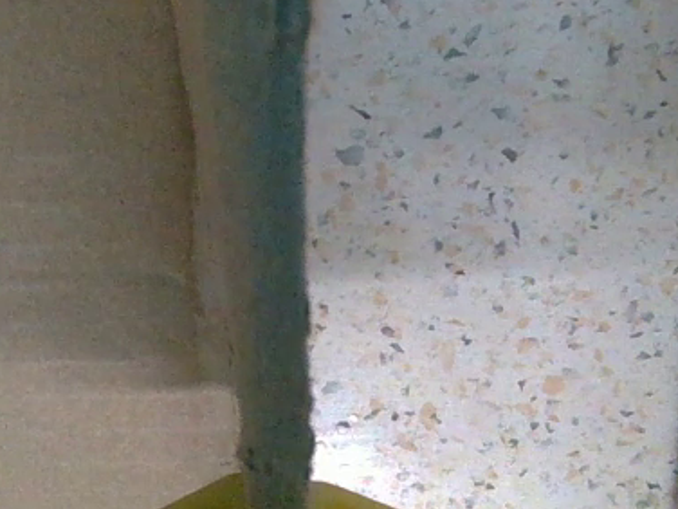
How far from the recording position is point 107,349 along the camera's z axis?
0.403ft

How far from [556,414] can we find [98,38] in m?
0.107

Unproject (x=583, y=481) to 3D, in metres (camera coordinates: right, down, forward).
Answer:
(0.048, 0.045, 0.144)

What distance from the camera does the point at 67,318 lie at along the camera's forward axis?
120mm

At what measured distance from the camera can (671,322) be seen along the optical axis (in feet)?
0.449

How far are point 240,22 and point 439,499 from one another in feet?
0.319

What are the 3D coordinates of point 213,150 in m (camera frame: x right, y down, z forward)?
(-0.019, -0.016, 0.108)

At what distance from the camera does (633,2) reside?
119mm

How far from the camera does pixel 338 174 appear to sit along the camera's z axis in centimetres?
12.1

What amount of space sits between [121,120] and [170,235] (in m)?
0.021

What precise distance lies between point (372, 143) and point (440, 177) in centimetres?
1.3

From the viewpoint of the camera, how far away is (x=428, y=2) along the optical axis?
115mm

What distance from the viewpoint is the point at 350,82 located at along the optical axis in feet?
0.384

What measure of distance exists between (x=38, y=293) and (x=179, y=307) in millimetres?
25

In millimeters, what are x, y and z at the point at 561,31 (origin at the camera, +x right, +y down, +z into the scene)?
(36, -37, 119)

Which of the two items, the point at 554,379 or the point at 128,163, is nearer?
the point at 128,163

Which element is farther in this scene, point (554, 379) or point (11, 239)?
point (554, 379)

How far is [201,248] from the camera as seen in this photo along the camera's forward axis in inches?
4.67

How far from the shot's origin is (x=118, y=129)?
11.2cm

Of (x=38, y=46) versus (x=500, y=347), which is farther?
(x=500, y=347)
